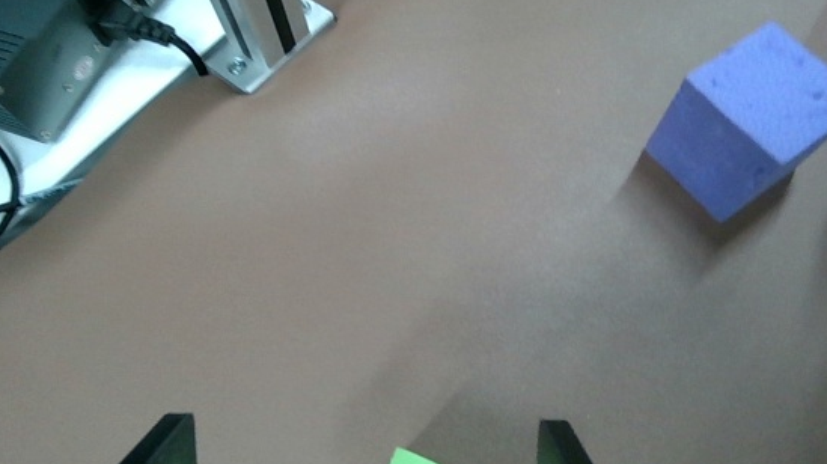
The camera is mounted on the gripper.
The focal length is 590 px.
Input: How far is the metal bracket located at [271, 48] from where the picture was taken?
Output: approximately 35.8 cm
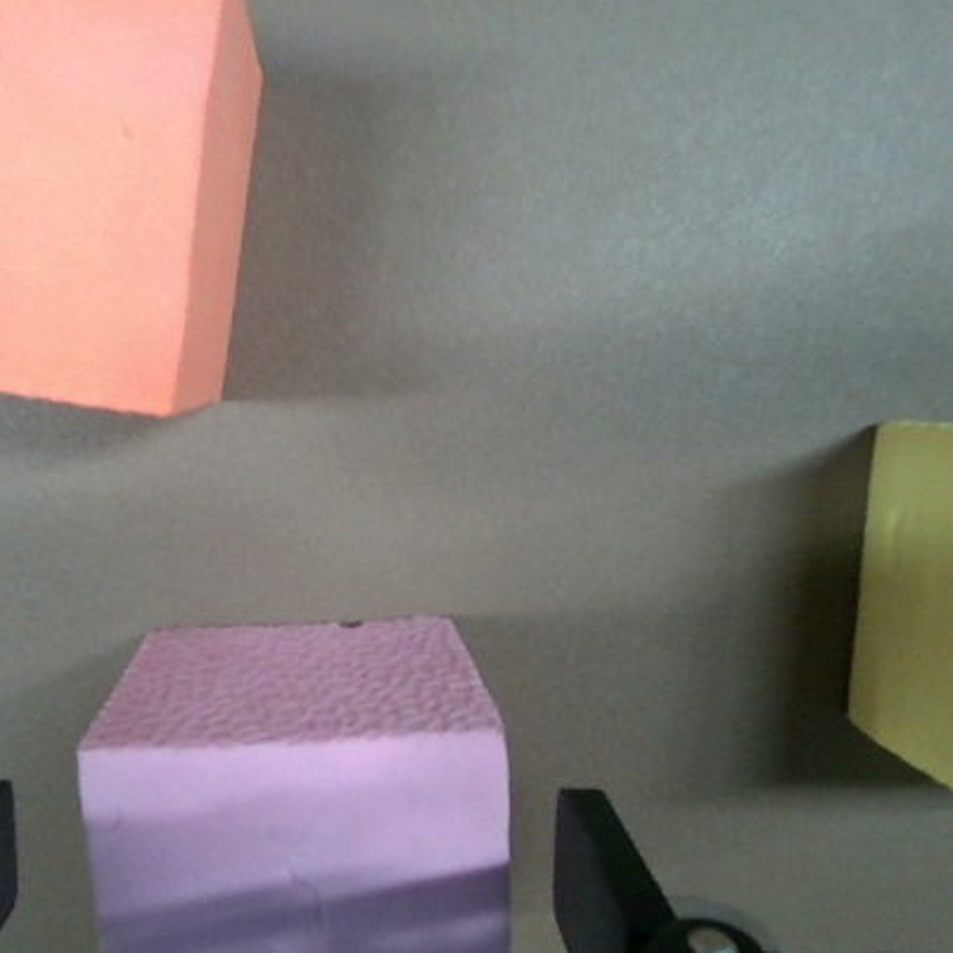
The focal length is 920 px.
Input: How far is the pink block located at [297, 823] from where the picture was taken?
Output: approximately 12.7 cm
